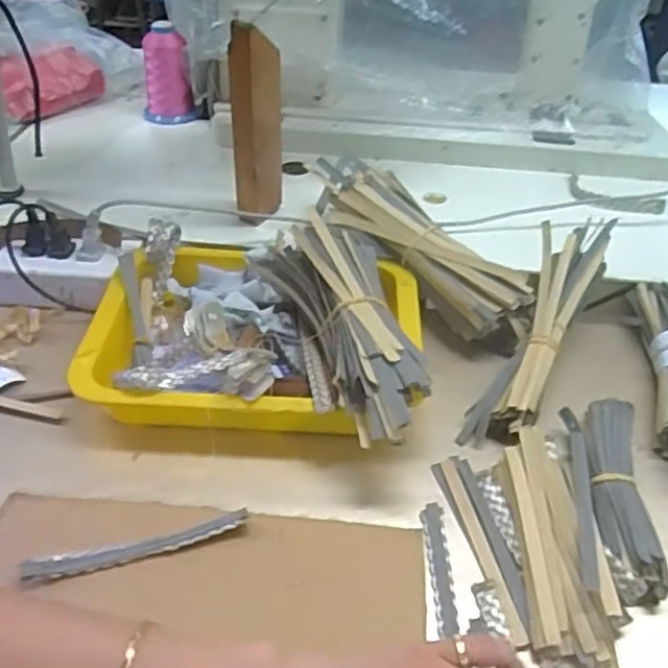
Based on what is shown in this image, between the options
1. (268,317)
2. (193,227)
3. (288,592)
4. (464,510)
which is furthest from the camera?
(193,227)

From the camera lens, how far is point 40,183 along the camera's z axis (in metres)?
0.722

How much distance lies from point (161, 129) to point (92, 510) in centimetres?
52.4

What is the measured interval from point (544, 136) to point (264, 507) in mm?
557

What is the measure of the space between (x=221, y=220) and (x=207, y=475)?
0.278 metres

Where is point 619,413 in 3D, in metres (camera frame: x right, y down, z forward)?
(0.198, 0.055, 0.497)

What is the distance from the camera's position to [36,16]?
3.024 ft

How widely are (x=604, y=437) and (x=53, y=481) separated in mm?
375

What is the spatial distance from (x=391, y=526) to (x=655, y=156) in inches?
21.68

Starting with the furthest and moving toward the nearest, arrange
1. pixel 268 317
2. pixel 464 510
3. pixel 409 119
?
pixel 409 119 → pixel 268 317 → pixel 464 510

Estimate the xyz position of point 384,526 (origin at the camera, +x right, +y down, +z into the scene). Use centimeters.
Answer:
(3.2, 12.4, 46.1)

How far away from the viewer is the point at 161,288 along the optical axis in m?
0.616

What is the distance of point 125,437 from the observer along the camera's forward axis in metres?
0.515

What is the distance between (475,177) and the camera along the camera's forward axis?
31.41 inches

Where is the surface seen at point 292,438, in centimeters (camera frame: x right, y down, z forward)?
(-3.0, 7.6, 51.5)

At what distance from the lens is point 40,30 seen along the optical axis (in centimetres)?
91.3

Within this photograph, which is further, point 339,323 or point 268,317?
point 268,317

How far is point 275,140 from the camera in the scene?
0.679 meters

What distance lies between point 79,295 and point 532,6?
58.9 cm

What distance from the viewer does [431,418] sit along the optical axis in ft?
1.752

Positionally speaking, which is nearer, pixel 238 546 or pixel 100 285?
pixel 238 546

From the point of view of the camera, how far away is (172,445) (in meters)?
0.512

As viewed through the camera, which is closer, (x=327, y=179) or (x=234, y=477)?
(x=234, y=477)
